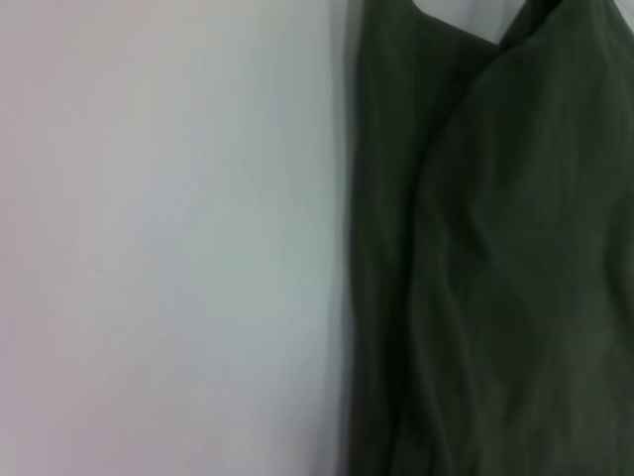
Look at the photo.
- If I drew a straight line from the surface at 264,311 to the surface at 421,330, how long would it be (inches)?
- Looks like 2.3 inches.
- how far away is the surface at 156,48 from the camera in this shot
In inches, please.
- Looks like 7.1 inches.
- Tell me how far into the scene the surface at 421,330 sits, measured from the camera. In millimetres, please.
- Depth: 209 millimetres.
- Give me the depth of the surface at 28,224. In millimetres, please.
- It's about 151 millimetres away.
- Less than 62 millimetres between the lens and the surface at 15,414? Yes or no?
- No.
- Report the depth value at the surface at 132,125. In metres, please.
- 0.172 metres, roughly.
